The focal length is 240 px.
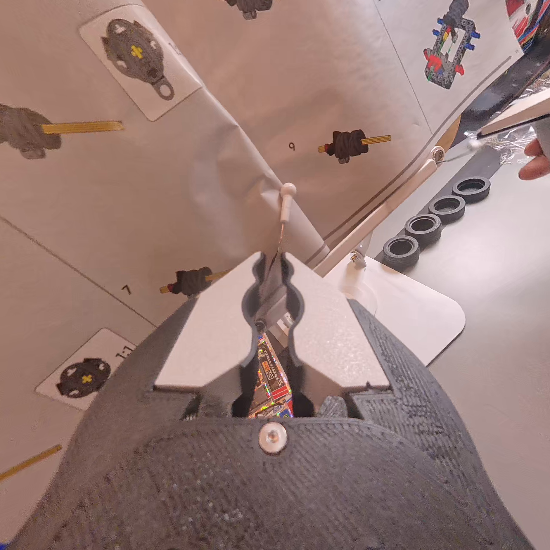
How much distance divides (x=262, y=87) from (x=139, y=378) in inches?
6.27

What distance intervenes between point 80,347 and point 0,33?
0.133 m

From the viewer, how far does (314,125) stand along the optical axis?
149 millimetres

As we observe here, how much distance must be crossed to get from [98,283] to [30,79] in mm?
87

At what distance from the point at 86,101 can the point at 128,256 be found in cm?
6.9

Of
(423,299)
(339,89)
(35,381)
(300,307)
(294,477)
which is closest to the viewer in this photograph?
(294,477)

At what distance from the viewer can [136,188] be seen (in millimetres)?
118

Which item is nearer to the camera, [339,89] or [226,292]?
[226,292]

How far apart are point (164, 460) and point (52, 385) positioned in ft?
0.396

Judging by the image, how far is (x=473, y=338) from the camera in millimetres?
238

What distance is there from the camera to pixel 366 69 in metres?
0.150

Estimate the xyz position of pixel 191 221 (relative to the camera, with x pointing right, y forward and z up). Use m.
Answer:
(-0.047, 0.131, 0.030)

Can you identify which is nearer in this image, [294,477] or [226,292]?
[294,477]

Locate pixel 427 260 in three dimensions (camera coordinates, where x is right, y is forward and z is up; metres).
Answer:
(0.201, 0.312, 0.019)

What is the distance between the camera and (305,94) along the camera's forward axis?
0.144m

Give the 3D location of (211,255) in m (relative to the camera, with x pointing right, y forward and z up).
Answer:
(-0.037, 0.138, 0.011)

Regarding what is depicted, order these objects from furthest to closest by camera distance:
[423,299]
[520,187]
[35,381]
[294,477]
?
1. [520,187]
2. [423,299]
3. [35,381]
4. [294,477]

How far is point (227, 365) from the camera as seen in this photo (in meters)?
0.069

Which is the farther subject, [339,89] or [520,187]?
[520,187]

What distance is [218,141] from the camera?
0.421 ft

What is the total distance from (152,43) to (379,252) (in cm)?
33.5

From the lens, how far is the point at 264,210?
143mm

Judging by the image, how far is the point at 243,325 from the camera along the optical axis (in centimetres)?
8.3
